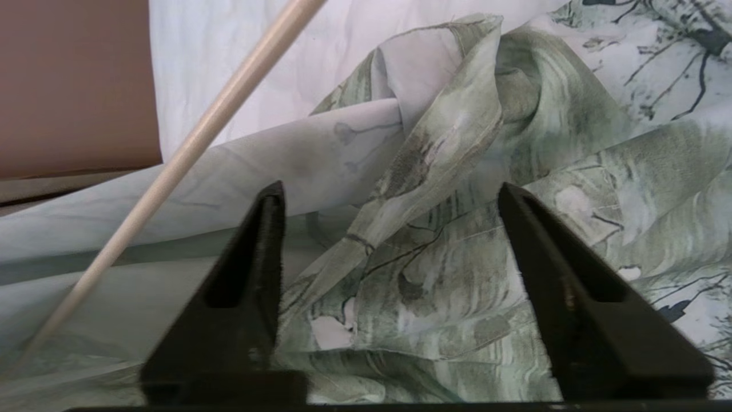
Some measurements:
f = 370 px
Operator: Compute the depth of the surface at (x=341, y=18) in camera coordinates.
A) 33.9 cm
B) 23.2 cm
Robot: A)
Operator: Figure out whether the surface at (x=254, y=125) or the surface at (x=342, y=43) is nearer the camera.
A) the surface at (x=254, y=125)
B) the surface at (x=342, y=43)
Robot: B)
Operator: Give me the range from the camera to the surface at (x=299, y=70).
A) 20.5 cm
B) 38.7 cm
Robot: B)
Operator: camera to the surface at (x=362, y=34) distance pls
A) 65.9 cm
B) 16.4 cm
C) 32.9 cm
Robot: C)
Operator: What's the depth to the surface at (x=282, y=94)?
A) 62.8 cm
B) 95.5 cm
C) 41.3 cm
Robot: C)
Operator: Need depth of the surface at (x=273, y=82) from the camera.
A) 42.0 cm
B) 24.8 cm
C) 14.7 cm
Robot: A)
